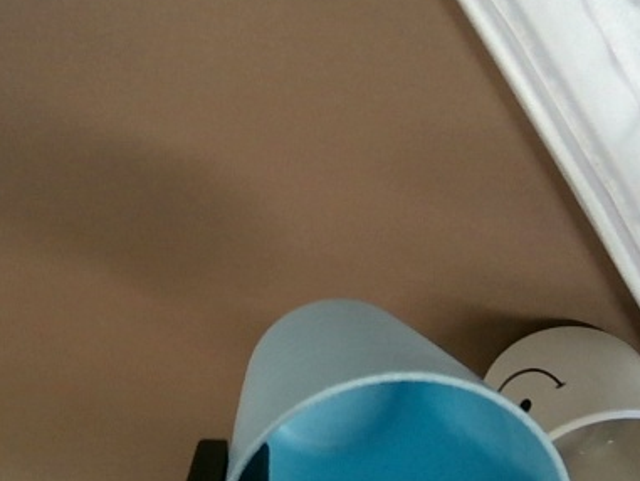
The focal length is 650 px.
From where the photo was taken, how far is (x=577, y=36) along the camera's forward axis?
0.961 ft

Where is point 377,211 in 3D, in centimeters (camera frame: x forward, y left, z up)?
(32.3, -2.8, 1.4)

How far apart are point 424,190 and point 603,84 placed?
9.1cm

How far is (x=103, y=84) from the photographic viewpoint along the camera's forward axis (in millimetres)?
305

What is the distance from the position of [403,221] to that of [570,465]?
14.7 centimetres

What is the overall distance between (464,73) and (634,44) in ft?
0.24

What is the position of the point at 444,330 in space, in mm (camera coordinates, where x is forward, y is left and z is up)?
(344, -64, -47)

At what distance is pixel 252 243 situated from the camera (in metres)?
0.33

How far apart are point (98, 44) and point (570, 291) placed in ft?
0.85

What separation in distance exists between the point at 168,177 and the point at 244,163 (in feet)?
0.13

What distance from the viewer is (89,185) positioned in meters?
0.32

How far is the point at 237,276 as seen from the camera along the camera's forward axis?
33.9cm

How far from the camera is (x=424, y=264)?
33.2 cm

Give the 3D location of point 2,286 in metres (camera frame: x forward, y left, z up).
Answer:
(0.343, 0.174, -0.025)

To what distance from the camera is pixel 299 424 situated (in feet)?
0.73

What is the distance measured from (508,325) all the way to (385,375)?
0.728ft

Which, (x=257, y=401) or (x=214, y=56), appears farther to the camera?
(x=214, y=56)

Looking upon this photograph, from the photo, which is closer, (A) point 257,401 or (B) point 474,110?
(A) point 257,401

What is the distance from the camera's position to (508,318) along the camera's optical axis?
1.118 feet

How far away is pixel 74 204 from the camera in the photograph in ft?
1.07
